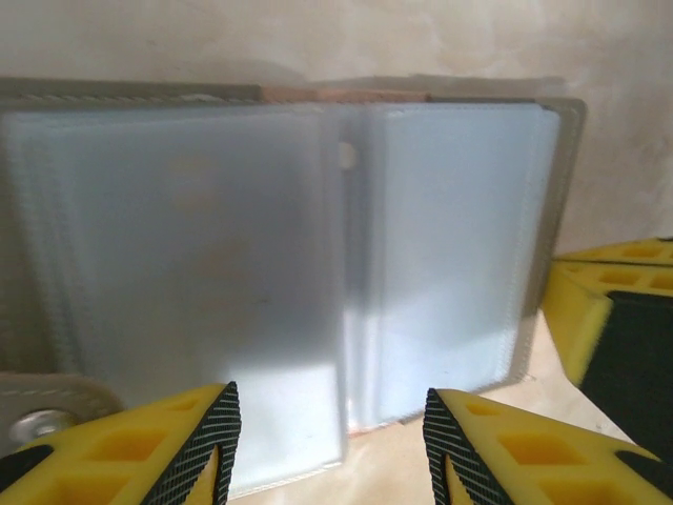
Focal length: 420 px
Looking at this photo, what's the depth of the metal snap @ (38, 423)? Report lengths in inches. roughly 3.1 inches
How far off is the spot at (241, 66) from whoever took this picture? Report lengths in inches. roughly 3.6 inches
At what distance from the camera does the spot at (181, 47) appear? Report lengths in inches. roughly 3.3 inches
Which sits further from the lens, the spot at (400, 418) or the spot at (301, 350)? the spot at (400, 418)
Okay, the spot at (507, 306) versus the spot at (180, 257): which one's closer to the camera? the spot at (180, 257)
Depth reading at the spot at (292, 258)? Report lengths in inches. roughly 4.0 inches
